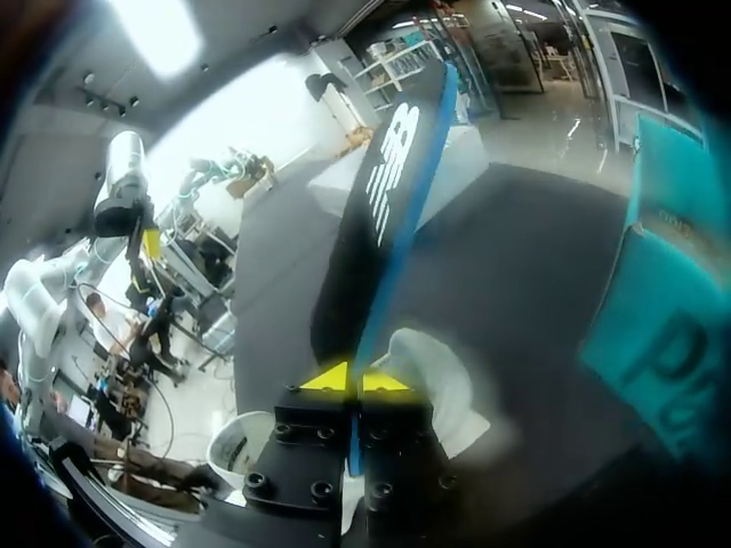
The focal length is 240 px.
**Question:** What's the straight distance from point <430, 247> over to point <244, 263> (centimeters)? Round it. Just the number.
**Answer:** 68

**Question:** Next, the distance between point <258, 95> and point <458, 359>. Report lengths in centimeters. Round it. Just the number.
**Answer:** 486

**Question:** Is point <458, 359> or point <327, 209> the nearer one?
**Answer:** point <458, 359>

